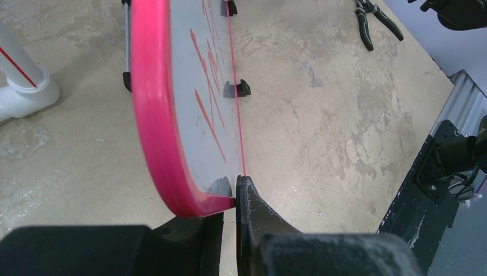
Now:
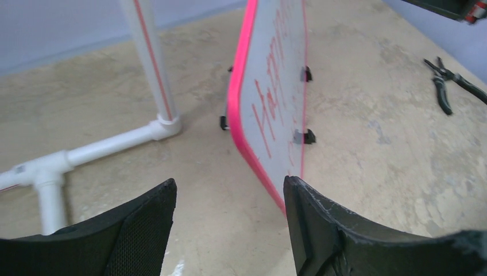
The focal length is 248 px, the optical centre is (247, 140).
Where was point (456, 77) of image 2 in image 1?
[375, 8]
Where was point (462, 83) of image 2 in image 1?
[379, 15]
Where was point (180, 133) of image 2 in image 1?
[60, 101]
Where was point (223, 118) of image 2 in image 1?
[127, 75]
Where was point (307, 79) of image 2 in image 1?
[230, 13]
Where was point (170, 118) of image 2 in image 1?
[33, 84]
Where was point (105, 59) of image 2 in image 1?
out of view
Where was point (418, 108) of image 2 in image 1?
[345, 44]
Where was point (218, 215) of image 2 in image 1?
[142, 204]
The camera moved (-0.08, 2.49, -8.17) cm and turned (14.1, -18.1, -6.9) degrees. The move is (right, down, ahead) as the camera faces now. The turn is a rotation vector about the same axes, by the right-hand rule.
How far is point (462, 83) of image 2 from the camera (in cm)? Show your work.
Match in image 1: (379, 15)
Lens distortion: small
With the camera's turn undone = (379, 15) rotated by (-14.1, 18.1, 6.9) degrees = (498, 86)
Disparity in x = 498 - 462 = 36 px
Pixels from centre = 498 - 247 = 251 px
Depth = (focal length * move right - pixels from centre * move ahead) / disparity = (248 * (-0.08) - 251 * (-8.17)) / 36 = (-19.84 - (-2050.67)) / 36 = 2030.83 / 36 = 56.4 cm
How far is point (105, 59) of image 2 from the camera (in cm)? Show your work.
Match in image 1: out of view, so can't triangulate
Estimated depth: about 49.4 cm
